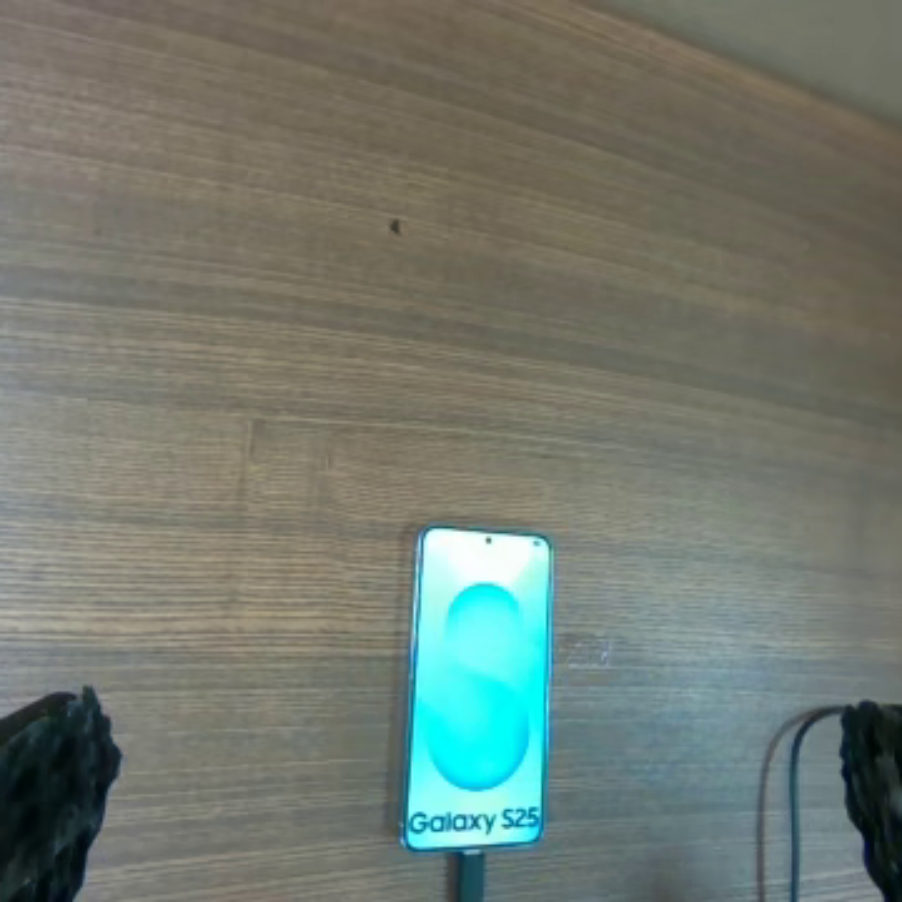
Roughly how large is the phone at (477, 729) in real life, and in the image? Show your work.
Real span ≈ 14.2 cm
Endpoints: (472, 848), (486, 532)
Apparent span = √((486 - 472)² + (848 - 532)²) = 316 px
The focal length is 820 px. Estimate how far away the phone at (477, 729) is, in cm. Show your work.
Depth = focal length · real span / apparent span = 820 · 14.2 / 316 = 36.8 cm
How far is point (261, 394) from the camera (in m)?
0.368
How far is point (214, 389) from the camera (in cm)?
36.0
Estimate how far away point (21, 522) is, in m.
0.320
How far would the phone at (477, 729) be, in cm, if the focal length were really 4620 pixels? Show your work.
Depth = focal length · real span / apparent span = 4620 · 14.2 / 316 = 207.6 cm
